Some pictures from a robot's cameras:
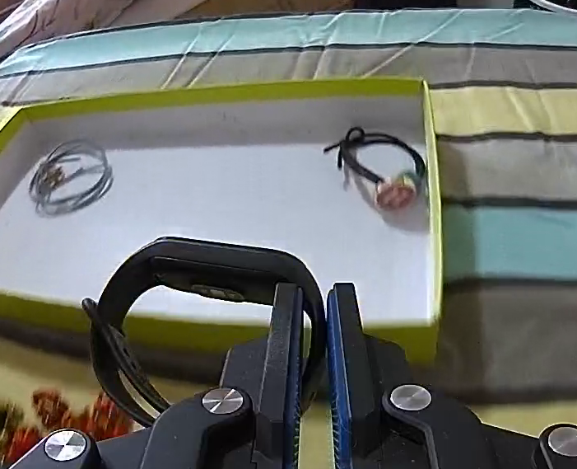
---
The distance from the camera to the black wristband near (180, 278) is 13.8 centimeters.
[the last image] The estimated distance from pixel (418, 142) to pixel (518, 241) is 8.4 centimeters.
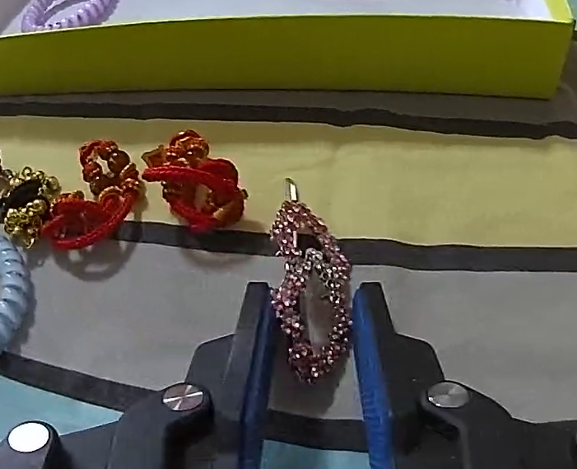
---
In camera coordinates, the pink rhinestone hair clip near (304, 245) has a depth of 13.5 centimeters.
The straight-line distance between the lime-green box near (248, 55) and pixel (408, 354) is 11.5 centimeters.
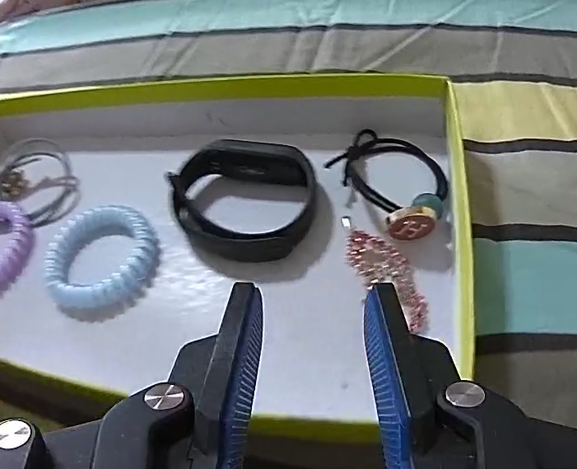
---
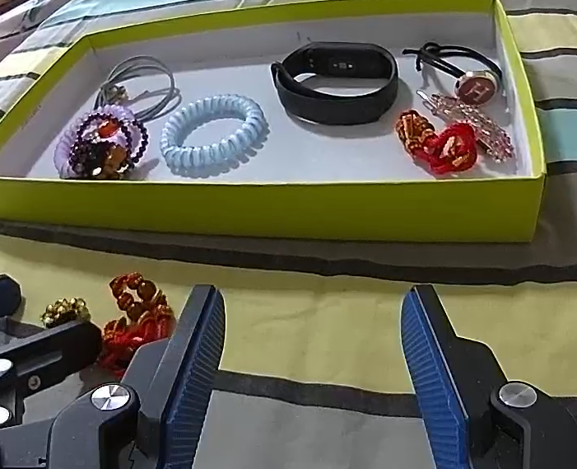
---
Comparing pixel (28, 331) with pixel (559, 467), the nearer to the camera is pixel (559, 467).
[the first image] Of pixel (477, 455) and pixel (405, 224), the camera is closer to pixel (477, 455).
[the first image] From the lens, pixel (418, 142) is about 27.0 centimeters away.
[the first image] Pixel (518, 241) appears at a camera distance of 21.7 centimeters.
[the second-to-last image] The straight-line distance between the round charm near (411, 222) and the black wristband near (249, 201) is 7.5 centimeters.
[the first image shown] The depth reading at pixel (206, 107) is 29.7 centimeters.
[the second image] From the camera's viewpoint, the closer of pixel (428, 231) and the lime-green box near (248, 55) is pixel (428, 231).
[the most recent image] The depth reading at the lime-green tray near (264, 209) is 19.0 centimeters.
